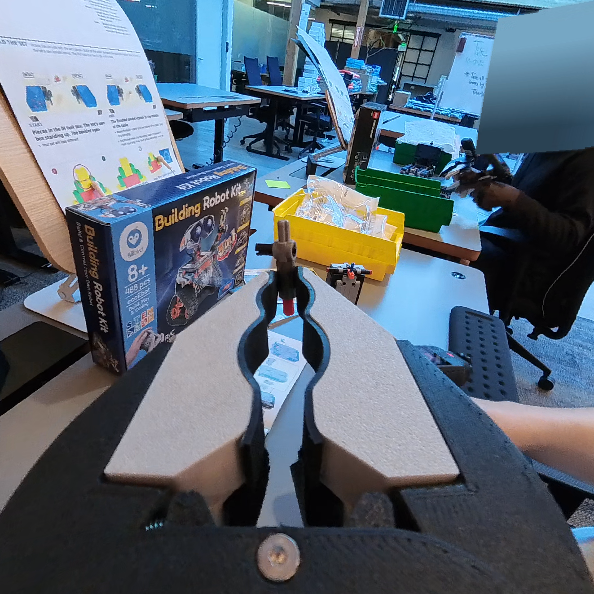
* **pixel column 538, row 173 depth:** 1261 mm
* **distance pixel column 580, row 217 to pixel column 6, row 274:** 2391 mm
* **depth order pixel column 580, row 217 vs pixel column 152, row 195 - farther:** pixel column 580, row 217
